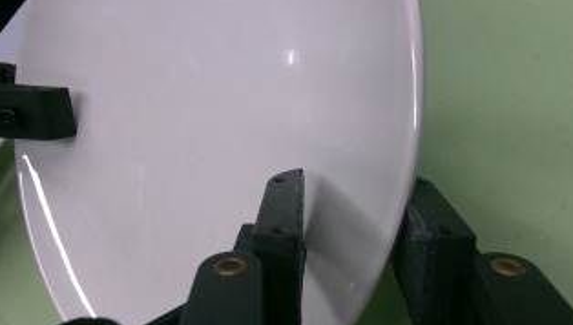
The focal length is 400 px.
From the viewpoint of this photo, the surface at [132, 50] is 17.9 cm away.
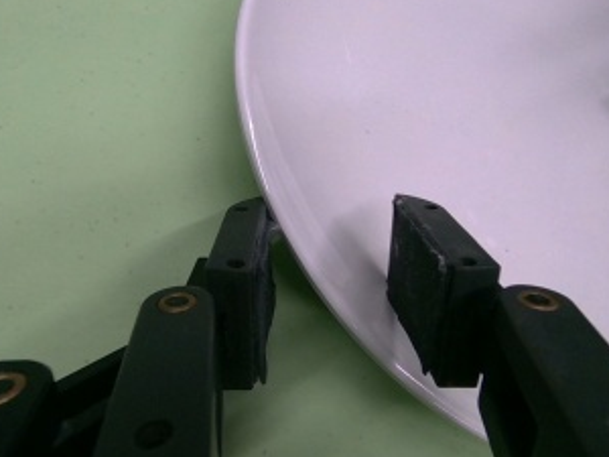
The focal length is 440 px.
From the viewpoint of this photo, the surface at [277, 151] is 10.8 cm away.
